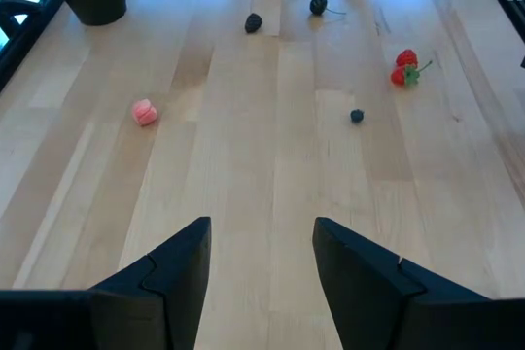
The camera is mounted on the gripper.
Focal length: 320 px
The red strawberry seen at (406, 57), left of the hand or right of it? right
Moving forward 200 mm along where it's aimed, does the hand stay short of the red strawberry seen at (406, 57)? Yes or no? yes
